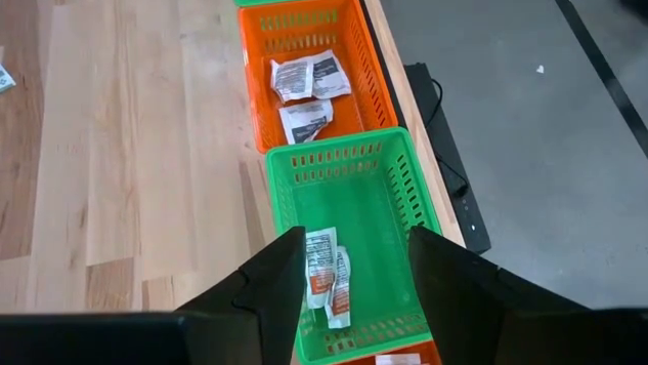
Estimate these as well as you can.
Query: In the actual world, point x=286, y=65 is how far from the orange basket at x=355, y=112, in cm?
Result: 8.6 cm.
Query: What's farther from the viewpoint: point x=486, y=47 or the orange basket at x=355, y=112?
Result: Point x=486, y=47.
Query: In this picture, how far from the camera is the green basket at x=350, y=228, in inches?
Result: 11.4 in.
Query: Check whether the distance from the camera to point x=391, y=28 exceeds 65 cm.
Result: Yes.
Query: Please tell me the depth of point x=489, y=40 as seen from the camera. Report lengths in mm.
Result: 1461 mm.
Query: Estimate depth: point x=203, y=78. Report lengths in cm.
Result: 34.3 cm.
